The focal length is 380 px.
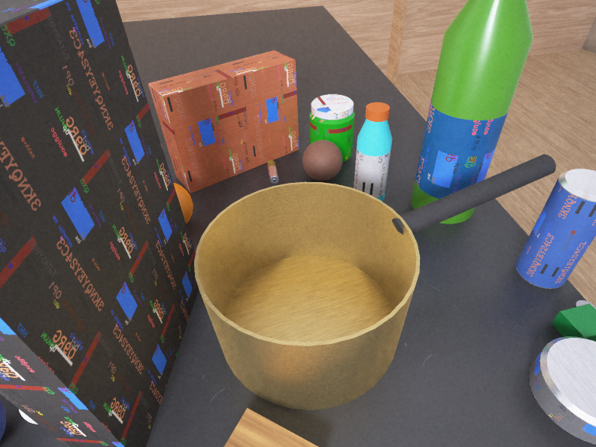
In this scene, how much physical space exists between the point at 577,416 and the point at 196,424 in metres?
0.32

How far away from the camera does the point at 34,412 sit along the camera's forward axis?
25.7 centimetres

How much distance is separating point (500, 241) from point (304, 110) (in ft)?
1.60

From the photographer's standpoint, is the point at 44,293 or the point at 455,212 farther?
the point at 455,212

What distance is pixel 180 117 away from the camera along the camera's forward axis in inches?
20.75

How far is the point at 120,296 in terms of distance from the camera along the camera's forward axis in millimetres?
283

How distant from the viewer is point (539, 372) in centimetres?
33.6

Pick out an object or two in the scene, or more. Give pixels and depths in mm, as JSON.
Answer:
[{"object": "box", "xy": [228, 117], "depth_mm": 571}, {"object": "battery", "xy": [272, 171], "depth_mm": 615}, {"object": "can", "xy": [561, 230], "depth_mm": 383}, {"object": "jar", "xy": [333, 122], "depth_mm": 594}]

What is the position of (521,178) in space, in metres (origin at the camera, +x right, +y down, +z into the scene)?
(0.221, -0.044, 0.374)

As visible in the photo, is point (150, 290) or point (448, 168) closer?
point (150, 290)

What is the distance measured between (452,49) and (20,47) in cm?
38.0

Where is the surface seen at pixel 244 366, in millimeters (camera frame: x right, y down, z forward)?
(-46, 123, 326)

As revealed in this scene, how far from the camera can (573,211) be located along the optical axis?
0.37 m

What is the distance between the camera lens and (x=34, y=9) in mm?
198

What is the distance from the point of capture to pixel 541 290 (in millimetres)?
435

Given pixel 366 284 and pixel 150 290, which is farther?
pixel 366 284

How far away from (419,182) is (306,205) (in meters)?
0.18

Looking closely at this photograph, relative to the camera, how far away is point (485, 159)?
1.523 feet
